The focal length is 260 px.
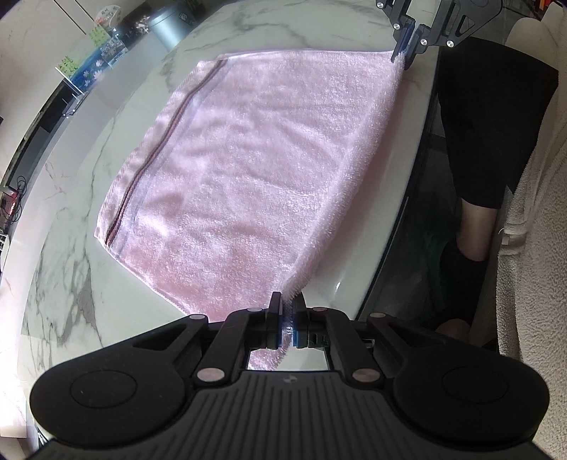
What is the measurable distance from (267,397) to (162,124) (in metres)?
0.341

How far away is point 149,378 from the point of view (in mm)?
53

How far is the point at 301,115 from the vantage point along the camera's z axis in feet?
0.736

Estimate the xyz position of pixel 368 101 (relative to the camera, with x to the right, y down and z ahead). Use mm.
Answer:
(71, -120, 208)

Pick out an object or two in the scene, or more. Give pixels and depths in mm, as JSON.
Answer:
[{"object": "table", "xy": [71, 283], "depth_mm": 265}, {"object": "towel", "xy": [248, 170], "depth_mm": 219}]

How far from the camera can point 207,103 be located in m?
0.280

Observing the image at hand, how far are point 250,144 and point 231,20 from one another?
396mm

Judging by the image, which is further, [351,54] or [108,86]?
[108,86]

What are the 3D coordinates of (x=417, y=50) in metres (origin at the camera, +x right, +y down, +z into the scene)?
(0.128, -0.183, 0.190)

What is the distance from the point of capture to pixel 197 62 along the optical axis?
34.8cm

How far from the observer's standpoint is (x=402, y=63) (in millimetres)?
198

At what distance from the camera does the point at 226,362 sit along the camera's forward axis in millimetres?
65

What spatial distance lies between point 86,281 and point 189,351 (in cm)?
28.1

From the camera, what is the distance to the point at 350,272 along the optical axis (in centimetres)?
17.5

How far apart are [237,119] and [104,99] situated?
4.519ft

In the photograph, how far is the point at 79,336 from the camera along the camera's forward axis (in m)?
0.229

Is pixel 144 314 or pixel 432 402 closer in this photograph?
pixel 432 402

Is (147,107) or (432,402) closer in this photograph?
(432,402)
